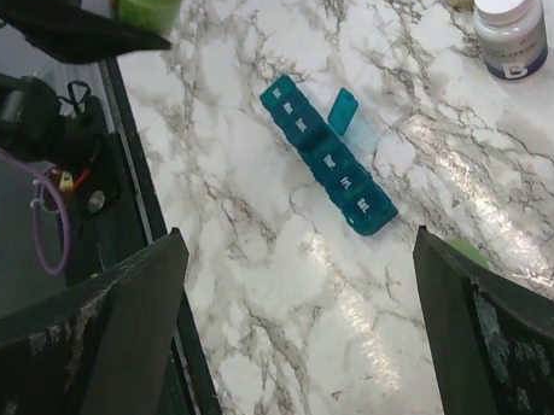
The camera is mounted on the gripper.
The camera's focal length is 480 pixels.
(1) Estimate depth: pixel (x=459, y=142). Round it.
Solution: 39 cm or so.
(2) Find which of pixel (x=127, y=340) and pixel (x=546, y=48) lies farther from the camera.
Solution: Pixel (x=546, y=48) is the farther one.
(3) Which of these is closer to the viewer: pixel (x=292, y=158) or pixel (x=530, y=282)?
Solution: Should be pixel (x=530, y=282).
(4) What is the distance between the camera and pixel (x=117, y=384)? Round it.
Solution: Roughly 10 cm.
